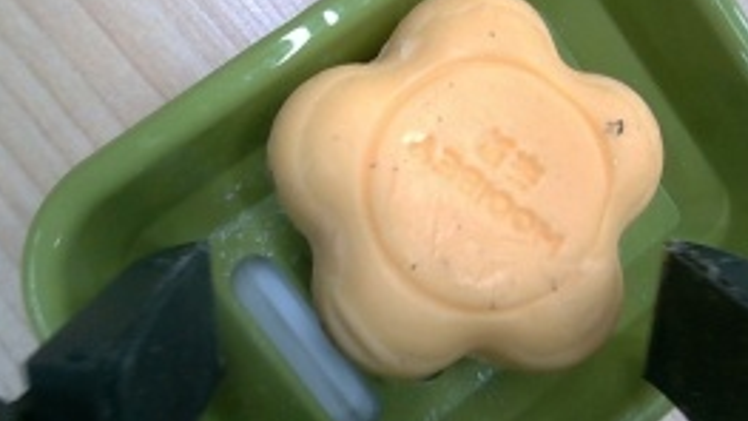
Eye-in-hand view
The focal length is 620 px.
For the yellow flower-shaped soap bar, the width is 1.9 in.
